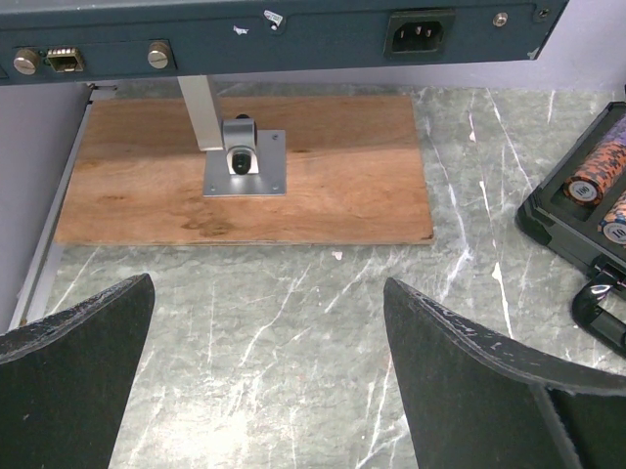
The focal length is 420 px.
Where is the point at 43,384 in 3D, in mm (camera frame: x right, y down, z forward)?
(-53, 30, 79)

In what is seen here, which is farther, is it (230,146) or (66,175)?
(66,175)

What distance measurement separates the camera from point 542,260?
492 mm

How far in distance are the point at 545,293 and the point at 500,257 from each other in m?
0.059

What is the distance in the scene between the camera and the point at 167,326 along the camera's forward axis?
44.2 cm

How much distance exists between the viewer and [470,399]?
8.2cm

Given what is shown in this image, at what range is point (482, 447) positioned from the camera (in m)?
0.077

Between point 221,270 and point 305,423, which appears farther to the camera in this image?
point 221,270

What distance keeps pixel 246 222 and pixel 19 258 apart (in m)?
0.281

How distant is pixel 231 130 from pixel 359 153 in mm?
168

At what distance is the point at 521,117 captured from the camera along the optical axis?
1.937ft

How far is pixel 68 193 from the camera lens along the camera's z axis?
49.8cm

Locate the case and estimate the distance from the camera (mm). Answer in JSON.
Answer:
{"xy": [625, 254], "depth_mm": 437}

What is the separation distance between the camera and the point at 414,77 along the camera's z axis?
1.988ft

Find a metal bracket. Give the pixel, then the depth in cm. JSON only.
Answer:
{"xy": [245, 164], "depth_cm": 47.4}

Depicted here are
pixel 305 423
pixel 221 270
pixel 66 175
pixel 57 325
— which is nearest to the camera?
pixel 57 325

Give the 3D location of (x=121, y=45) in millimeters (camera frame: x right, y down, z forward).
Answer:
(-96, -95, 204)

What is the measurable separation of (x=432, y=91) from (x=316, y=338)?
1.279 feet

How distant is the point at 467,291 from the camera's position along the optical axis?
47.2 centimetres
